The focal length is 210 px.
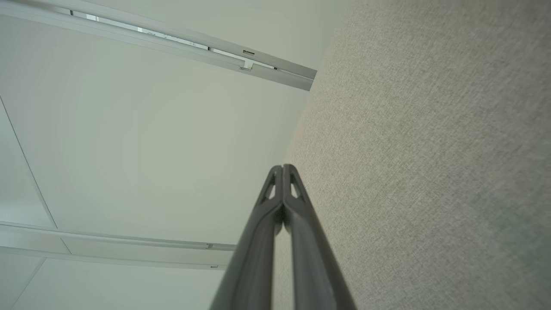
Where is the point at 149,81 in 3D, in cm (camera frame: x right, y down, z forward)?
(-41.2, -23.6, 68.7)

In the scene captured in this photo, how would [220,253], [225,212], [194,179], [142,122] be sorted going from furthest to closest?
[220,253] > [225,212] > [194,179] > [142,122]

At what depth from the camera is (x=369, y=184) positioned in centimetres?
19.9

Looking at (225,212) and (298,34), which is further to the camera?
(225,212)

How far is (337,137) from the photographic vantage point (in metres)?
0.265

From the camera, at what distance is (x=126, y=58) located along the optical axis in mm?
641

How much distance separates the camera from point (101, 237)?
3.504 ft

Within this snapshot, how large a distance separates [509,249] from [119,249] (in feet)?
4.854

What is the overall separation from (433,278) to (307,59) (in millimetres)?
683

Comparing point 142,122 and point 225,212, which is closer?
point 142,122

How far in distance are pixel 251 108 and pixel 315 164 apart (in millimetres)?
511

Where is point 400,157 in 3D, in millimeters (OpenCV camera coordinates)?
(102, 3, 172)

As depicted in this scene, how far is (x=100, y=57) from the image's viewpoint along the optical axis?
0.631 m

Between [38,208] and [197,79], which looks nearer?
[197,79]

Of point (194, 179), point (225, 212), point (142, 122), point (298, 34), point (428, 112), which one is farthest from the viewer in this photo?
point (225, 212)

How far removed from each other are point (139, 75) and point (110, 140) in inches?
11.75

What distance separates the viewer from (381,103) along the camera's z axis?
0.202m

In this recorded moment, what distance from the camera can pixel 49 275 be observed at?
3.220 feet

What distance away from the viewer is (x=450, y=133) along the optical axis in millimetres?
137

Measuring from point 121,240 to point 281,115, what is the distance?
3.516 ft

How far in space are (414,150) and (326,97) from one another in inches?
7.32

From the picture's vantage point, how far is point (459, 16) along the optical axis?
141 mm

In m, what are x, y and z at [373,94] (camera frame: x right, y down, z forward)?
(0.100, -0.060, 0.216)
